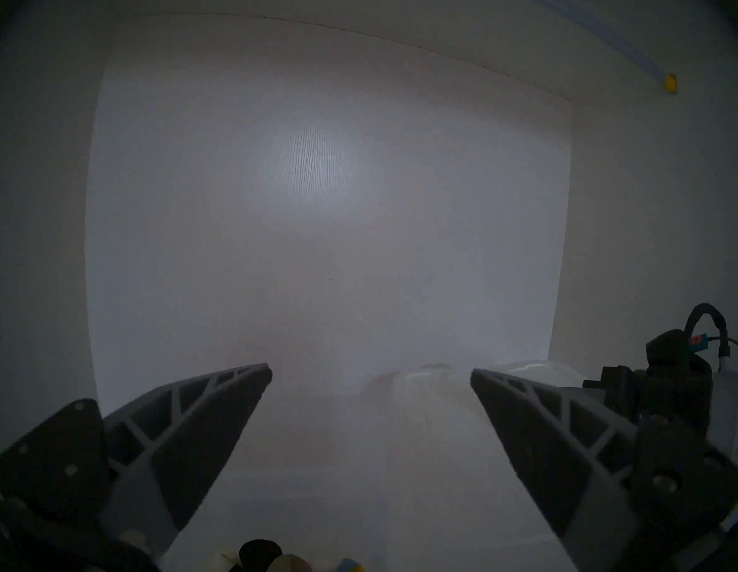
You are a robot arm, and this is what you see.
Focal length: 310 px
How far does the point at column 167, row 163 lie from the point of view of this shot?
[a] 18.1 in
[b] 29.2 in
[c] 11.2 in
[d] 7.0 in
[a] 18.1 in
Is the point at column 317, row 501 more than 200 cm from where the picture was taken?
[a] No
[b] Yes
[a] No
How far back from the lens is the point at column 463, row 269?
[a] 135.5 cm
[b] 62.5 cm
[b] 62.5 cm
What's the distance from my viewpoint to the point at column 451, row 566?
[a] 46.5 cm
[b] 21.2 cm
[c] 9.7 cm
[a] 46.5 cm
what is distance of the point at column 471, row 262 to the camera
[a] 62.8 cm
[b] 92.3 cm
[a] 62.8 cm
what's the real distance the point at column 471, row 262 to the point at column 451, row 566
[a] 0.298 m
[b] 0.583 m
[b] 0.583 m
